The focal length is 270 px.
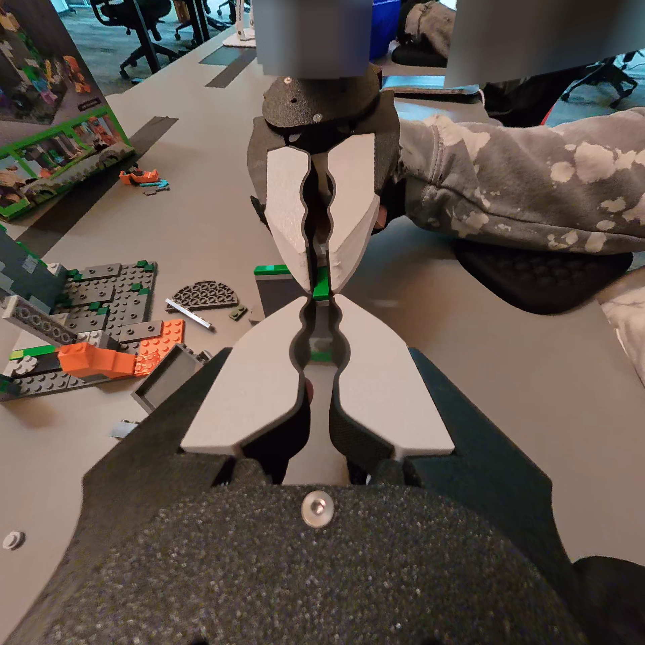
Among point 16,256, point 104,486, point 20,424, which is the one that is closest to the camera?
point 104,486

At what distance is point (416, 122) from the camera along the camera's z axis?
8.92 inches

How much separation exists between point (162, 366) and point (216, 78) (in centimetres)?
73.5

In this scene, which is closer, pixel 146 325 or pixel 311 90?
pixel 311 90

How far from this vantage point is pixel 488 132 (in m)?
0.231

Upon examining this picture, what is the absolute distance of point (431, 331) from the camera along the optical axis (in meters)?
0.240

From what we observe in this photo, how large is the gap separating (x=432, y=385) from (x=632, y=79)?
417.3cm

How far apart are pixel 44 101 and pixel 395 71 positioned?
2.388ft

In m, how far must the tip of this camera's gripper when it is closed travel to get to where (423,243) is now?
0.213

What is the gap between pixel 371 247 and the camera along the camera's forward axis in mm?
301

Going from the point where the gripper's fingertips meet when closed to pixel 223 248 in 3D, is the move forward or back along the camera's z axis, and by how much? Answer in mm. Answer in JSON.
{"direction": "forward", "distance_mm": 153}

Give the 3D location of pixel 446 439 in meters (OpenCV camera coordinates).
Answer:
(0.030, 0.028, 0.066)

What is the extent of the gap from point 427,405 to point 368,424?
18 millimetres

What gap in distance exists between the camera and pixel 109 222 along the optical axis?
1.047ft

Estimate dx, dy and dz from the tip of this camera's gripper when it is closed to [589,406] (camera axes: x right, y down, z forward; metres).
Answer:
(0.202, 0.073, 0.060)

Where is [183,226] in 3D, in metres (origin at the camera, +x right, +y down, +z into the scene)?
(-0.162, -0.111, 0.315)

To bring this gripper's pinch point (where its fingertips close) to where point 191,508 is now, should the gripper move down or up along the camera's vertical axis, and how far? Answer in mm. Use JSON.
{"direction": "down", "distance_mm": 43}

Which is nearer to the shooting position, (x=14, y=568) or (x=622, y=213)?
(x=14, y=568)

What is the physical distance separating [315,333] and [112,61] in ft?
14.055

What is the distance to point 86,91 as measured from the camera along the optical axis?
1.108 ft

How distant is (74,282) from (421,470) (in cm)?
33.7

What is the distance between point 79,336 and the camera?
199mm

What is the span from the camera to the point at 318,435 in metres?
0.191

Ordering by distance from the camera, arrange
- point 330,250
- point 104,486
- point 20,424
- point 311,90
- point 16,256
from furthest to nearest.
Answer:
point 16,256
point 20,424
point 311,90
point 330,250
point 104,486

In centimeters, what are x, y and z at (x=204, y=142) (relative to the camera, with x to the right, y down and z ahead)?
(-19.0, -28.9, 43.5)

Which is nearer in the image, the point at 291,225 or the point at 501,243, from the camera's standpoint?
the point at 291,225

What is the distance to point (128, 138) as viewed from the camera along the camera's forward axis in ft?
1.431
